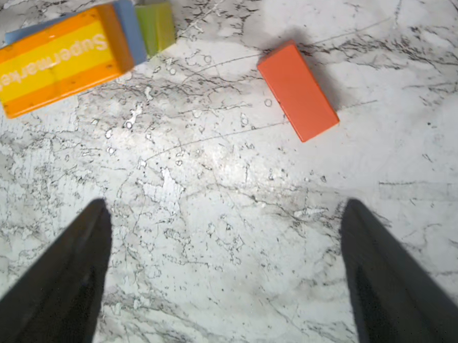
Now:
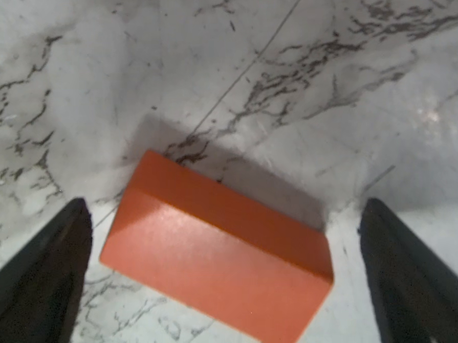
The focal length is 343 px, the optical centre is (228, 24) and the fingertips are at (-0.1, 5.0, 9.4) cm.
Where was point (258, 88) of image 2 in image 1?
[347, 42]
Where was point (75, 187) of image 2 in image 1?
[248, 36]
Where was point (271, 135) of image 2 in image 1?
[341, 62]
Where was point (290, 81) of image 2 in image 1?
[360, 47]
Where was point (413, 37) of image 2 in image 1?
[410, 58]
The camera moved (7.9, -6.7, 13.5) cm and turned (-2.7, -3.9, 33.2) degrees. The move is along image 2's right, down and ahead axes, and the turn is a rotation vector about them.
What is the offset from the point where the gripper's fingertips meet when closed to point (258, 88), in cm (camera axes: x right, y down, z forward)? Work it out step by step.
Same point in image 1: (347, 42)
Lens distortion: small
With the camera's turn undone = (347, 42) rotated by (2.7, 3.9, -33.2) degrees = (358, -50)
Disparity in y = -50 - 88 = -138 px
Pixels from centre = -50 - 24 = -74 px
Depth = (focal length * move down - pixels from centre * move ahead) / disparity = (343 * (-6.7) - (-74) * 13.5) / (-138) = (-2298.1 - (-999)) / (-138) = -1299.1 / (-138) = 9.4 cm
Right of the camera: about 0.8 cm
Down from the camera: about 1.6 cm
Offset = (right, down, depth) - fingertips = (0.8, 1.6, 9.4) - (-0.1, 5.0, 9.4) = (0.9, -3.4, 0.0) cm
Between the fingers? no
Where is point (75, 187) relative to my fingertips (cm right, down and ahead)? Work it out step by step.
Same point in image 1: (248, 36)
Lens distortion: small
With the camera's turn undone = (248, 36) rotated by (2.7, 3.9, -33.2) degrees = (269, 1)
Disparity in x = 269 - 75 = 194 px
Pixels from centre = 269 - 228 = 41 px
Depth = (focal length * move right - pixels from centre * move ahead) / disparity = (343 * 7.9 - 41 * 13.5) / 194 = (2709.7 - 553.5) / 194 = 2156.2 / 194 = 11.1 cm
Right of the camera: about -4.9 cm
Down from the camera: about 5.0 cm
Offset = (right, down, depth) - fingertips = (-4.9, 5.0, 11.1) - (-0.1, 5.0, 9.4) = (-4.8, 0.0, 1.7) cm
Between the fingers? no
